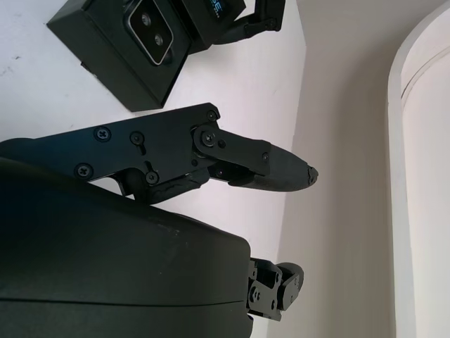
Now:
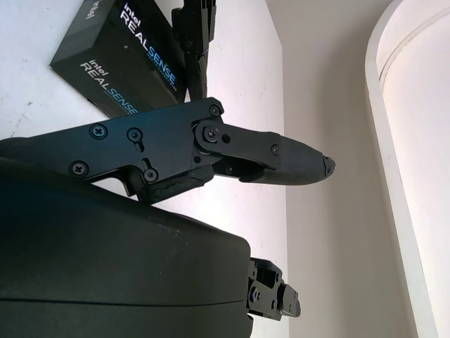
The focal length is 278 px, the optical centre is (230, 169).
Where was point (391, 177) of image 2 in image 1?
[397, 194]
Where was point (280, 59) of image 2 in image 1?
[303, 60]
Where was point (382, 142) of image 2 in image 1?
[393, 157]
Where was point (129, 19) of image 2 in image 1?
out of view
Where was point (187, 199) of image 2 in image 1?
hidden
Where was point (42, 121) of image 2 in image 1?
[29, 78]
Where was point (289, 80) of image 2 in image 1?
[309, 82]
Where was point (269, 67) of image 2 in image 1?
[290, 66]
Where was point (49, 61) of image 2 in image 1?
[46, 20]
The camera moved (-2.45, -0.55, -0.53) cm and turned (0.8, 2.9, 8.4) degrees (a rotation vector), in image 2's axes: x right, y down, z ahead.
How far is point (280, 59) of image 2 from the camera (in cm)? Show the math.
In image 1: (303, 60)
Lens distortion: small
Without the rotation = (303, 60) rotated by (-0.8, -2.9, -8.4) degrees = (272, 57)
Parallax in x = 272 − 280 = -8 px, too small to triangulate
Depth ≈ 92.8 cm
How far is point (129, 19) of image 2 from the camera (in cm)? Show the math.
In image 1: out of view, so can't triangulate
Depth ≈ 20.2 cm
